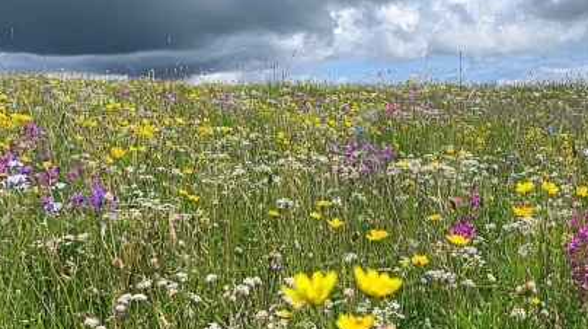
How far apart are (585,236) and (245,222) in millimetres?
1953

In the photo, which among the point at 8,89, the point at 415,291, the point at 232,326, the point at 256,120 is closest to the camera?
the point at 232,326

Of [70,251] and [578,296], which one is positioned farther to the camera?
[70,251]

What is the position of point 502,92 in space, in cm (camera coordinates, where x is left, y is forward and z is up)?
(-349, 1040, 120)

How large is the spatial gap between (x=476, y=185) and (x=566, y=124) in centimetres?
296

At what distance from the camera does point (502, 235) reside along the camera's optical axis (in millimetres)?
3581

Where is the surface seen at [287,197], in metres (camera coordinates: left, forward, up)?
(0.03, 4.11, -0.21)

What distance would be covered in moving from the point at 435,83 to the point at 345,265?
8.31 metres

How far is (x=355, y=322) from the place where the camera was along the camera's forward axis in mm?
1043

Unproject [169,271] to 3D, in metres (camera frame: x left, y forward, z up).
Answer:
(0.57, 3.12, -0.50)

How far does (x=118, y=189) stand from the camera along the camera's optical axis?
13.5ft

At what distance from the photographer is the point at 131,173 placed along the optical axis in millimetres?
4264

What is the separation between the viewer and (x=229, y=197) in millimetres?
4041

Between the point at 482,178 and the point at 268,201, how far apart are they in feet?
5.26

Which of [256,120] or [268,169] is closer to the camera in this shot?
[268,169]

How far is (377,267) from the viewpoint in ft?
10.4

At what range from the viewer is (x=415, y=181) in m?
4.29

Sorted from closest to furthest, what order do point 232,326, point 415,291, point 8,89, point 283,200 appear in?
point 232,326 → point 415,291 → point 283,200 → point 8,89

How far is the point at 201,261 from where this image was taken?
10.7 feet

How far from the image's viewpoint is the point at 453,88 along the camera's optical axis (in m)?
10.9

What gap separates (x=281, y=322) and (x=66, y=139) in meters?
3.66

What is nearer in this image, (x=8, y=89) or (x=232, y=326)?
(x=232, y=326)

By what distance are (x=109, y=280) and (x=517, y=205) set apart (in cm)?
248
